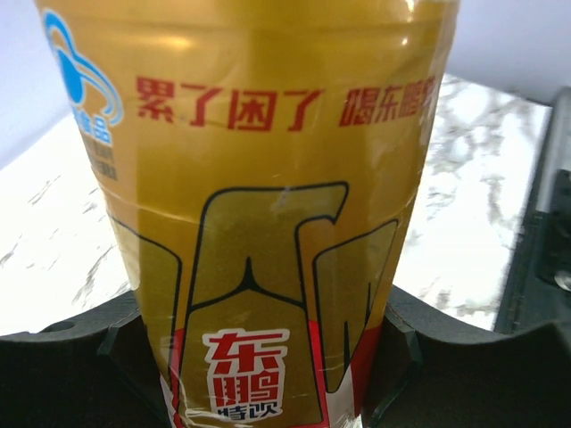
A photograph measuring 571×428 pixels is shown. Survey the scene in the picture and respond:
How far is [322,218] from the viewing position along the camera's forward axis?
61mm

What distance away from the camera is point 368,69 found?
0.052m

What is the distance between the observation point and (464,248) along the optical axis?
468 millimetres

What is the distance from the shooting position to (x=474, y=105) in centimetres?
61.3

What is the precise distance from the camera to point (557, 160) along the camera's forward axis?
543 millimetres

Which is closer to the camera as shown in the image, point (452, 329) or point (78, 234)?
point (452, 329)

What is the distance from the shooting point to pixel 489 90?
63.5cm

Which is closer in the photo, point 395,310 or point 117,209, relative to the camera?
point 117,209

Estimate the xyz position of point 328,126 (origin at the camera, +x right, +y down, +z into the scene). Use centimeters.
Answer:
(0.6, -1.4, 5.4)

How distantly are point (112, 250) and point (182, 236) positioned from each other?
46.1 centimetres

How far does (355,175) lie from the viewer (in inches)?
2.32

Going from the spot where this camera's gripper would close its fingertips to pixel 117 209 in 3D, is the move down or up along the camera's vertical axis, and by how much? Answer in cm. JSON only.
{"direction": "up", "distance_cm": 2.1}

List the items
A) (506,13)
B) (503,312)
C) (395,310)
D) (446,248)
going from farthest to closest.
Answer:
(506,13) → (446,248) → (503,312) → (395,310)

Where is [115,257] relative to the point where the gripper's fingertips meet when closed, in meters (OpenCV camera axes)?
(-0.222, 0.033, 0.311)

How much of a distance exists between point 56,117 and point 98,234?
25.8 centimetres

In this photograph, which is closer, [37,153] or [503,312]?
[503,312]

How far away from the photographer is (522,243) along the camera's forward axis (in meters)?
0.471

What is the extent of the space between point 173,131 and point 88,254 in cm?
48.3

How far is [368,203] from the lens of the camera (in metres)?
0.063

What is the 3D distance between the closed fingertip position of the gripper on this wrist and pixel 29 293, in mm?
433

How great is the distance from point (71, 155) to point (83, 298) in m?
0.250

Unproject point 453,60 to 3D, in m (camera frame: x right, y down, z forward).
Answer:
(0.324, -0.311, 0.680)

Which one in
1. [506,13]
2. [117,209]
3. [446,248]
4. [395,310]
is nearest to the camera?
[117,209]

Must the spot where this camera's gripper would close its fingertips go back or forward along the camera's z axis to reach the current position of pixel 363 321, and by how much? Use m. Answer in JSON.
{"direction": "back", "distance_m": 0.072}

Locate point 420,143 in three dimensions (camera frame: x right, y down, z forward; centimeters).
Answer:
(2.4, -1.4, 6.4)

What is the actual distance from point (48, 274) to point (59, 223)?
7.7cm

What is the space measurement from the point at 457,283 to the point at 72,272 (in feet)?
1.621
